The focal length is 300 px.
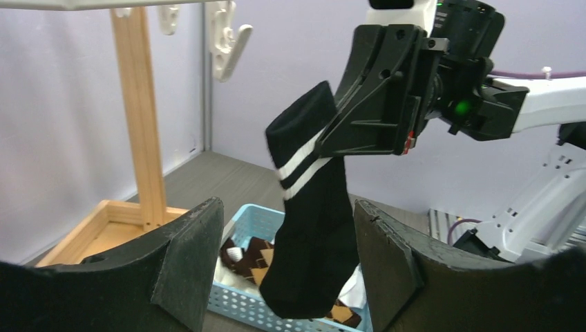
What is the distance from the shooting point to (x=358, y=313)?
0.514m

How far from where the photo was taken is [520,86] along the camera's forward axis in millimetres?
328

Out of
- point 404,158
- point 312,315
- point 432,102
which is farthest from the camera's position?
point 404,158

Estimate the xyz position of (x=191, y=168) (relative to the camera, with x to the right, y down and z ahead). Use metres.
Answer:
(-0.297, 0.001, 0.873)

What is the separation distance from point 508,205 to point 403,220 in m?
0.316

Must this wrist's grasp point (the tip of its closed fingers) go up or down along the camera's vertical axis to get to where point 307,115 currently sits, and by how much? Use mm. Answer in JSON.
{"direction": "up", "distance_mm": 51}

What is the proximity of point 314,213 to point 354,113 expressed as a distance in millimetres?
81

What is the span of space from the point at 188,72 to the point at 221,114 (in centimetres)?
16.4

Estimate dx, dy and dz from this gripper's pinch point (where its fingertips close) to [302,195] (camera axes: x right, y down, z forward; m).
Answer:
(0.009, 0.001, 0.061)

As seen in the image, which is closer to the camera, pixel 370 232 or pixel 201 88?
pixel 370 232

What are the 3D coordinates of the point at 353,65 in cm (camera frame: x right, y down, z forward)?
(4.9, -8.3, 24.2)

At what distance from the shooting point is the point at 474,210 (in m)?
0.798

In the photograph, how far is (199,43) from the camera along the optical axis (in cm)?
83.8

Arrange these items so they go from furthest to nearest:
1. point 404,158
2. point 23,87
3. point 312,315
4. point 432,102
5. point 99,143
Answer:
1. point 404,158
2. point 99,143
3. point 23,87
4. point 312,315
5. point 432,102

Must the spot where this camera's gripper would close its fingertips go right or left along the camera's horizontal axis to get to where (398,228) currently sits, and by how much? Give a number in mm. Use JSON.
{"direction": "right", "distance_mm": 38}

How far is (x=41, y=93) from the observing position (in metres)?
0.501

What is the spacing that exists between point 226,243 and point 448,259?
510 mm

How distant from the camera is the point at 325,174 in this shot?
0.225 metres

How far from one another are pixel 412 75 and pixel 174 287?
22.6 cm

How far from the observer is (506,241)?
46.8 centimetres

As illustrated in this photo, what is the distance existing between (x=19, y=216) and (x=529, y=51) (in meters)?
1.038

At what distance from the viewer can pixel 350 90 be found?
0.752ft

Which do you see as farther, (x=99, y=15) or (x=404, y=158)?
(x=404, y=158)

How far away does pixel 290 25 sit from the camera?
0.764m

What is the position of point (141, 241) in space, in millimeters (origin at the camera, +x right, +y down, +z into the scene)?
(-45, 22, 88)

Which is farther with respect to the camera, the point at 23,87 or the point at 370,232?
the point at 23,87

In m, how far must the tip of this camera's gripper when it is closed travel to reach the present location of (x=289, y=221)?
0.076
